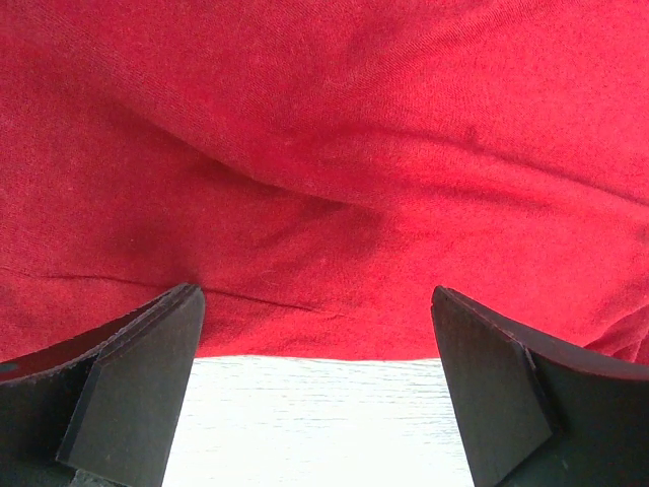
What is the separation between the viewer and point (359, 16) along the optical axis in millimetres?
136

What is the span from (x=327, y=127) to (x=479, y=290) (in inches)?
4.84

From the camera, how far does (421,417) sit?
0.237m

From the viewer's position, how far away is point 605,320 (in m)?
0.257

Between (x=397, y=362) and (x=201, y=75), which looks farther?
(x=397, y=362)

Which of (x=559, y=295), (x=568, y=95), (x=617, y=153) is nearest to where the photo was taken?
(x=568, y=95)

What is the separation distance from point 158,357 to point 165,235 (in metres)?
0.049

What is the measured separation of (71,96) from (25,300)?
7.0cm

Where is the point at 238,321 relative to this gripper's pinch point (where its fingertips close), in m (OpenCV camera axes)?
(-0.032, 0.013, 0.015)

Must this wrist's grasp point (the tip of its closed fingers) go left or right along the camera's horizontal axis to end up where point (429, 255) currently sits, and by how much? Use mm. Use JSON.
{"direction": "right", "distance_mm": 52}

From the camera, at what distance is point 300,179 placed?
148 mm

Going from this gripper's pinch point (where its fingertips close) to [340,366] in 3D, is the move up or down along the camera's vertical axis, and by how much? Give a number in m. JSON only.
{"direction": "down", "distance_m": 0.042}

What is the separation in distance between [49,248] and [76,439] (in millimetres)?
81

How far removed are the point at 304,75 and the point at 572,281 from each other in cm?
19.7

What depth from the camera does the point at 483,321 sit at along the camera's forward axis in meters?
0.104

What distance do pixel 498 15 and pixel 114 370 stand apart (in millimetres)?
176

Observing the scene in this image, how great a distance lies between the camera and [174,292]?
130mm

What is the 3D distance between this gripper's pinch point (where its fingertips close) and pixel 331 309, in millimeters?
32

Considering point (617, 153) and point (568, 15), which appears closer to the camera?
point (568, 15)

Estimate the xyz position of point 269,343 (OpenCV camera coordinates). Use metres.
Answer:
(-0.025, 0.043, 0.174)

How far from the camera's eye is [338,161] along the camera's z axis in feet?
0.494

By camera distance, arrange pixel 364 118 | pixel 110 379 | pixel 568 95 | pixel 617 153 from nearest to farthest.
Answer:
pixel 110 379 → pixel 364 118 → pixel 568 95 → pixel 617 153

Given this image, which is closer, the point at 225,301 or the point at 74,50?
the point at 74,50

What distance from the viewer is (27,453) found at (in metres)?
0.063

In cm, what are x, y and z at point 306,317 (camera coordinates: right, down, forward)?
(-0.8, 3.1, 17.6)

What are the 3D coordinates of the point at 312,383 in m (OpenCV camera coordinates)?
(-0.006, 0.067, 0.195)

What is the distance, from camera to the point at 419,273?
0.190m
